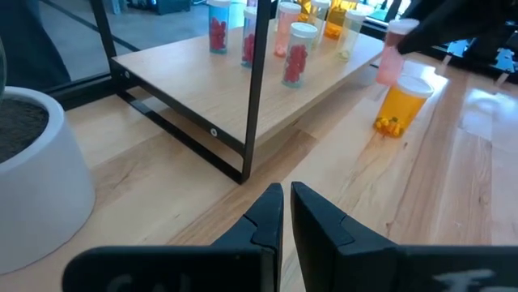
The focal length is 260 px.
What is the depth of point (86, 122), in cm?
25.9
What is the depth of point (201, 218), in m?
0.20
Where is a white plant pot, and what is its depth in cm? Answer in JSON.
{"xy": [47, 191], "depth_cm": 14.3}
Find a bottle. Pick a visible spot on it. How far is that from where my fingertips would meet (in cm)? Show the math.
Where the fingertips would meet: at (285, 194), depth ~ 11.0 cm
Bottle: at (303, 32), depth ~ 24.7 cm
Ahead = object depth - fingertip depth = 24.7 - 11.0 = 13.7 cm
Right of the fingertips ~ 2.9 cm
Down from the fingertips ~ -12.9 cm
Straight-line distance = sqrt(ahead**2 + right**2 + down**2) = sqrt(13.7**2 + 2.9**2 + (-12.9)**2) = 19.0 cm
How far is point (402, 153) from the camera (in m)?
0.30
